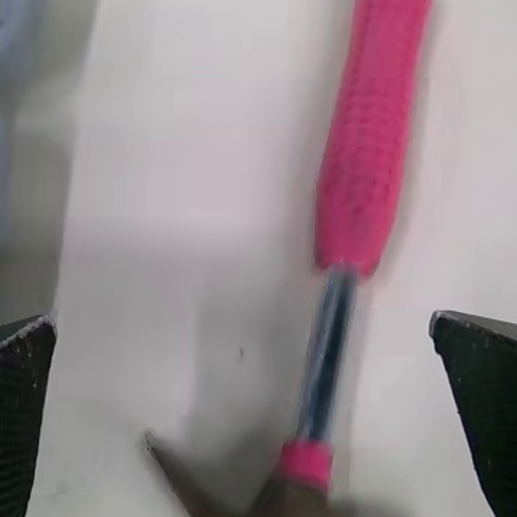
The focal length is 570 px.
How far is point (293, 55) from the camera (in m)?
0.172
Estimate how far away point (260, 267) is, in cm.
15.2
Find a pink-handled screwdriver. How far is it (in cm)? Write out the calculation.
Pixel: (370, 133)
Edge pixels: (317, 216), (391, 229)
Span in the image = sqrt((391 - 317)^2 + (229 - 216)^2) = 75 px
True span ≈ 1.9 cm
Depth = focal length * true span / span in the image = 570 * 1.9 / 75 = 14.4 cm
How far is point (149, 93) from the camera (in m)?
0.168
